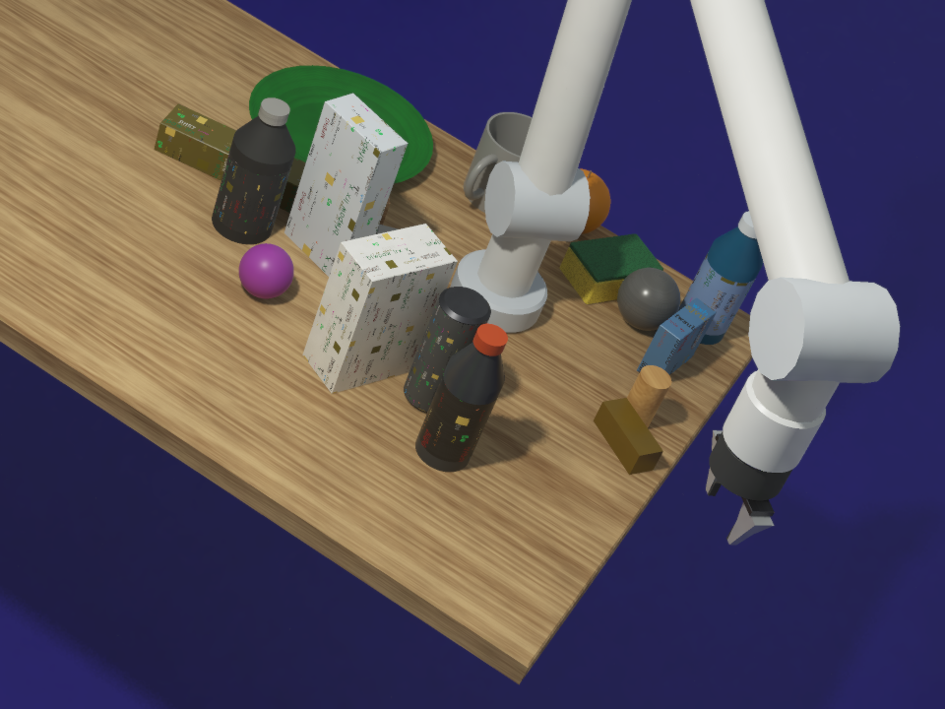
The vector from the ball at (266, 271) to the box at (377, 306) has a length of 0.16 m.
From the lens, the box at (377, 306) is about 1.73 m away.
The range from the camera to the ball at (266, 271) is 1.83 m.
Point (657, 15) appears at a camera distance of 4.11 m.
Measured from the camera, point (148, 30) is 2.14 m away.
